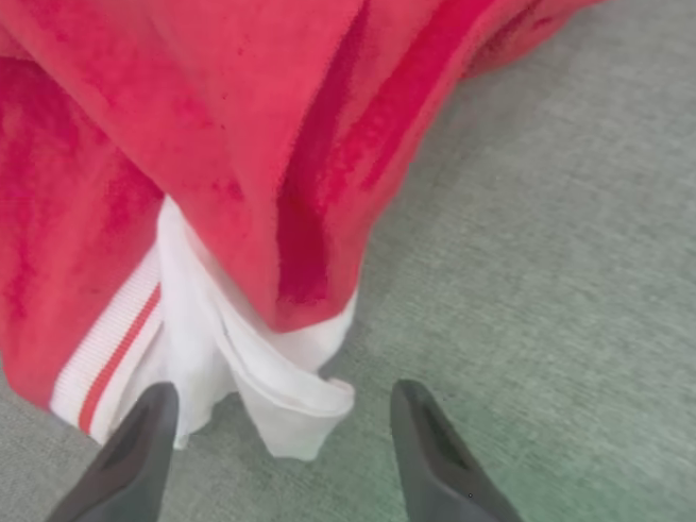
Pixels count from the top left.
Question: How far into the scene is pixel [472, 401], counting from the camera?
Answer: about 12.8 centimetres

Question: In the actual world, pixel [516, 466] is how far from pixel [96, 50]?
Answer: about 13.0 centimetres

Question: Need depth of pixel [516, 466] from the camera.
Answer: about 12.3 centimetres

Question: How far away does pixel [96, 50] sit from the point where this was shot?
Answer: about 10.8 centimetres

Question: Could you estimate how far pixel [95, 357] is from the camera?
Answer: about 11.4 centimetres

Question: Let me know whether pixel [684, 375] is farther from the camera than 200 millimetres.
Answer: no

